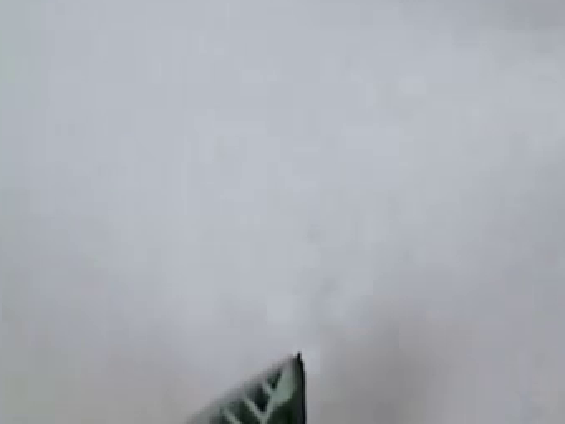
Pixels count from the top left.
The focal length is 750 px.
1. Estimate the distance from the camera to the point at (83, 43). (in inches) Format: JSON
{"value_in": 10.5}
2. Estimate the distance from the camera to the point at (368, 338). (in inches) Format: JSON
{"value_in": 7.7}
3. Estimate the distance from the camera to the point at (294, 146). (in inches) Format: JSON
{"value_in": 8.9}
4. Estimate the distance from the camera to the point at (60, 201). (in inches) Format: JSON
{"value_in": 9.5}
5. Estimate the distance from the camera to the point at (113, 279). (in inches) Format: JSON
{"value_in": 8.8}
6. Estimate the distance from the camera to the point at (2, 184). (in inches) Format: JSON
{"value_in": 9.8}
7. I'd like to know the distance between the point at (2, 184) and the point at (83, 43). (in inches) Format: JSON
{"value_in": 2.2}
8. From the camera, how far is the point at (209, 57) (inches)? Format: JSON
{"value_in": 9.8}
